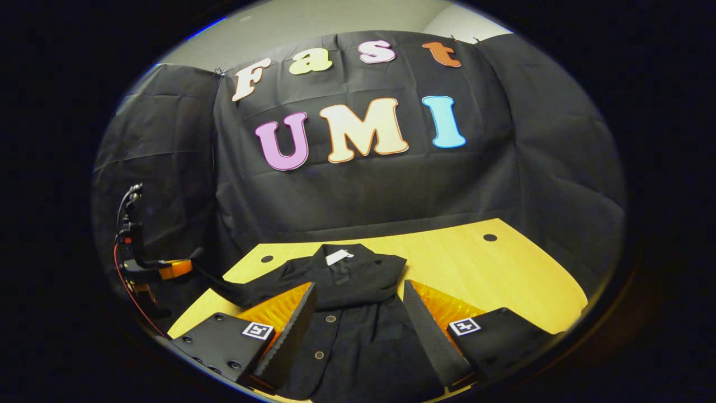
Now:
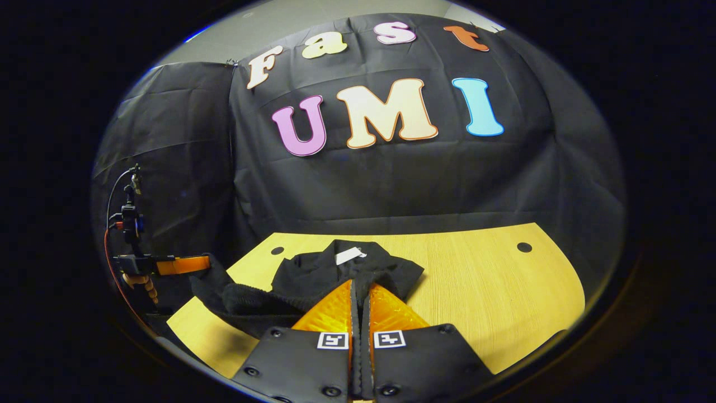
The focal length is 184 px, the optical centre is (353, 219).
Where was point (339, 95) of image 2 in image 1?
[321, 112]
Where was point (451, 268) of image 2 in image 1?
[430, 259]
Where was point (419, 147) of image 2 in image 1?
[392, 160]
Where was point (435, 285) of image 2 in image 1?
[418, 273]
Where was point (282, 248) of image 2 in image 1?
[271, 256]
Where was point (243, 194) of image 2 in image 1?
[224, 208]
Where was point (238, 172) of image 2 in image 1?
[220, 185]
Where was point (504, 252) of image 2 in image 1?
[473, 242]
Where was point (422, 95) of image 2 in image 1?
[396, 114]
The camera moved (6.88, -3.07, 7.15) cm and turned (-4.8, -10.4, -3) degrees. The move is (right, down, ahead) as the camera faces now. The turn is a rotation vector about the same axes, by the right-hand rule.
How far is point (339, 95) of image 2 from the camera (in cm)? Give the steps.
In image 1: (321, 112)
Lens distortion: too large to triangulate
Depth ~ 61.3 cm
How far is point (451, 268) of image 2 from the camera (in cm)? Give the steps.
In image 1: (430, 259)
Lens distortion: too large to triangulate
Depth ~ 39.9 cm
